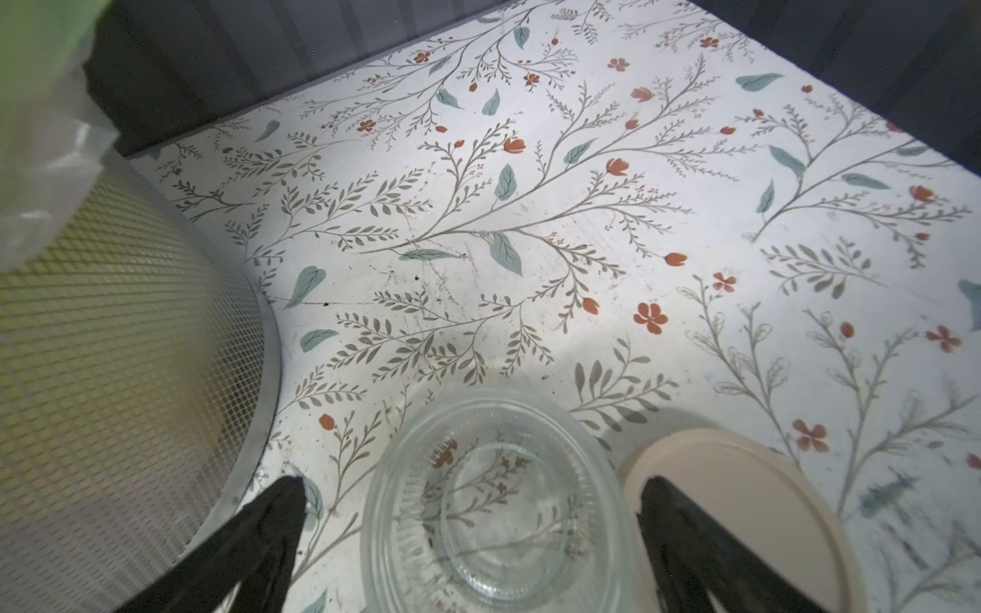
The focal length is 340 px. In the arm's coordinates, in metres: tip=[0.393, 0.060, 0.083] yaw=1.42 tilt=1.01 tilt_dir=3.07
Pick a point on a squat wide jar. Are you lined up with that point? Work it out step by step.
Squat wide jar: at (494, 504)
Where the gripper would land, going straight down: (497, 507)
Error right in the image ≈ -0.001 m
Error up in the image ≈ 0.001 m
Image right, in the arm's axes = (cos(yaw), sin(yaw)) = (cos(1.42), sin(1.42)) = (0.150, 0.989)
Image up, in the arm's axes = (-sin(yaw), cos(yaw)) = (-0.989, 0.150)
Move = error right × image right + error up × image up = -0.001 × (0.150, 0.989) + 0.001 × (-0.989, 0.150) = (-0.001, -0.001) m
Goal = tip + move = (0.393, 0.060) + (-0.001, -0.001) = (0.392, 0.059) m
Length of the move = √((-0.001)² + (-0.001)²) = 0.001 m
Lined up (within 0.02 m)? 0.001 < 0.02, so yes
